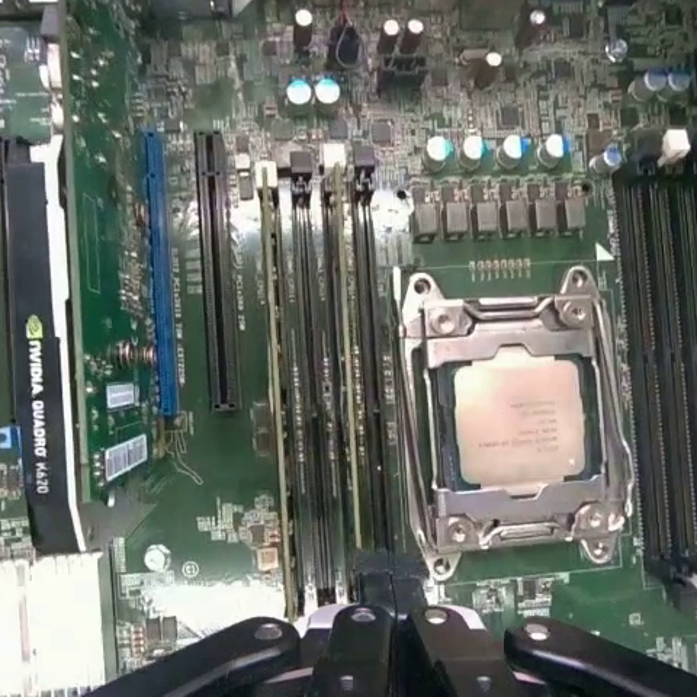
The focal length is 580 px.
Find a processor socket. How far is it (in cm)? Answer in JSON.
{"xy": [513, 420], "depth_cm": 19.0}
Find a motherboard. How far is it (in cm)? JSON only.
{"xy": [173, 429], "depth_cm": 18.7}
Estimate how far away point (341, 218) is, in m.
0.19
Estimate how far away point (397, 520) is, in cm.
19.0
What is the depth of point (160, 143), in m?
0.19
